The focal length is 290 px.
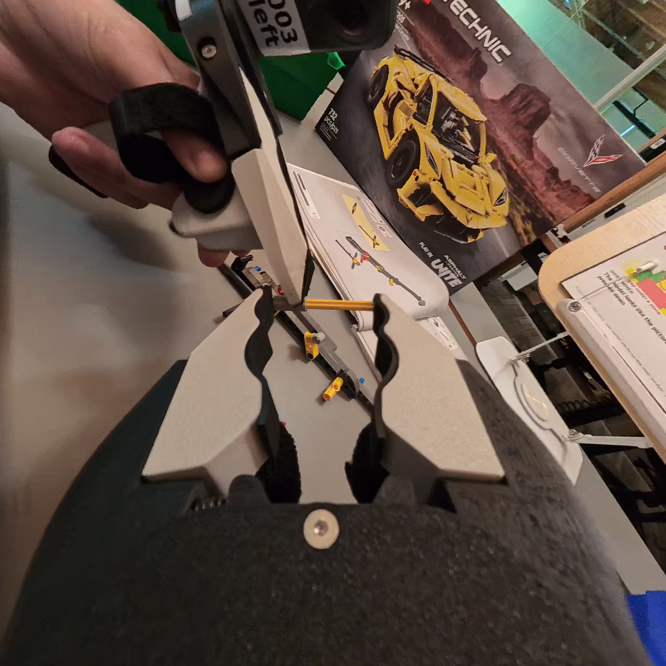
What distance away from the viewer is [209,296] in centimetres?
21.9

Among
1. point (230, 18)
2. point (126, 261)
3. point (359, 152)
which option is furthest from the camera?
point (359, 152)

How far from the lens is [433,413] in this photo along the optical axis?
7.6cm

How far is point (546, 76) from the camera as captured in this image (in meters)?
0.349

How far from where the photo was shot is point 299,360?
0.242 m

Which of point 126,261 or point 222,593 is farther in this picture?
point 126,261

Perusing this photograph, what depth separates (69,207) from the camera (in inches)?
7.35

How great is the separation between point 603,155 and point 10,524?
575 millimetres

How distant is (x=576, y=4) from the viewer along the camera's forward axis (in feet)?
10.477

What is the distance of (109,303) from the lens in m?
0.174

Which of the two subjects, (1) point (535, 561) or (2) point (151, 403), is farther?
(2) point (151, 403)

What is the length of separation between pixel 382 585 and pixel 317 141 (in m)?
0.585

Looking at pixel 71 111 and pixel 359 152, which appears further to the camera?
pixel 359 152

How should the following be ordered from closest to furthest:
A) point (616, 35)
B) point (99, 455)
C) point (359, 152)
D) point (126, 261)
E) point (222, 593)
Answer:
1. point (222, 593)
2. point (99, 455)
3. point (126, 261)
4. point (359, 152)
5. point (616, 35)

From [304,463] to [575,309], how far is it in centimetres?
36.1

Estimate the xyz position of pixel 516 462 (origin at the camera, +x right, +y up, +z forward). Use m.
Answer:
(0.040, -0.028, 0.065)

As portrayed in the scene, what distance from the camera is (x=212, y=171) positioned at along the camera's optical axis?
124mm

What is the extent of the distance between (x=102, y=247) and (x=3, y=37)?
98 mm

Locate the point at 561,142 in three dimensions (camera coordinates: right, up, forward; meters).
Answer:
(0.278, 0.234, 0.362)

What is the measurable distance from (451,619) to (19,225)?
254 millimetres

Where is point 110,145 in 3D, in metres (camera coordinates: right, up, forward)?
(-0.113, 0.095, 0.143)

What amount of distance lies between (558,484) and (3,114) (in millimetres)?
346

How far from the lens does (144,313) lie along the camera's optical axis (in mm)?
184
